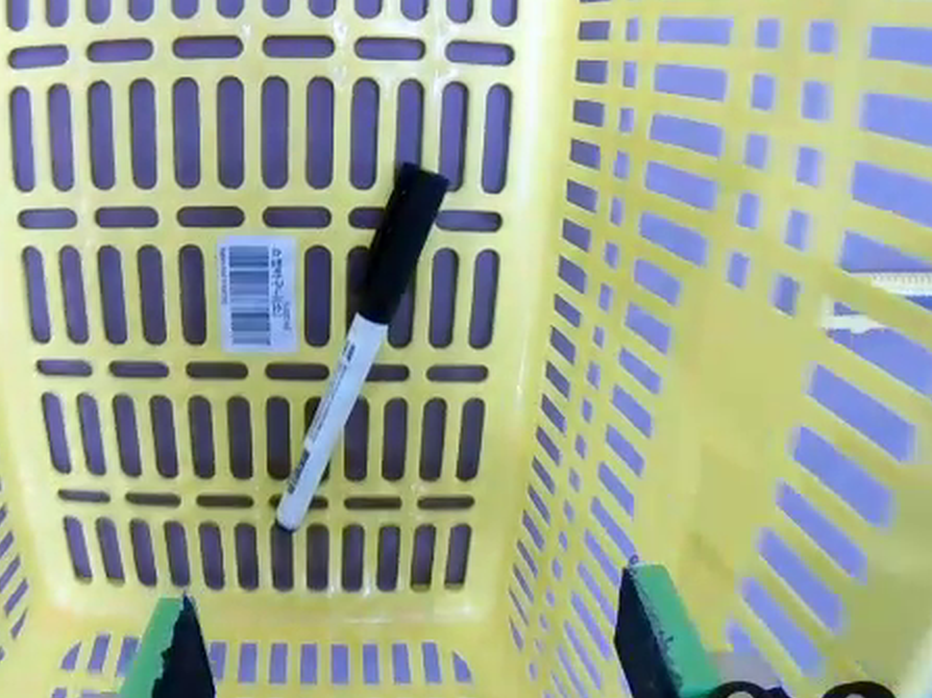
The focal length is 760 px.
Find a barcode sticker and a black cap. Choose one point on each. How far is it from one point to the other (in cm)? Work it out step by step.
Barcode sticker: at (257, 267), depth ≈ 23.8 cm
Black cap: at (415, 198), depth ≈ 22.0 cm
Difference in the image plane ≈ 5.2 cm
Depth difference = 23.8 - 22.0 = 1.8 cm
Distance = √(difference in the image plane² + depth difference²) = √(5.2² + 1.8²) = 5.5 cm
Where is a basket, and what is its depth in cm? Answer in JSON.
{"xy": [712, 334], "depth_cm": 15.1}
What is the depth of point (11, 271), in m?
0.235
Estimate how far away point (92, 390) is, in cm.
25.5
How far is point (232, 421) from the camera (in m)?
0.262
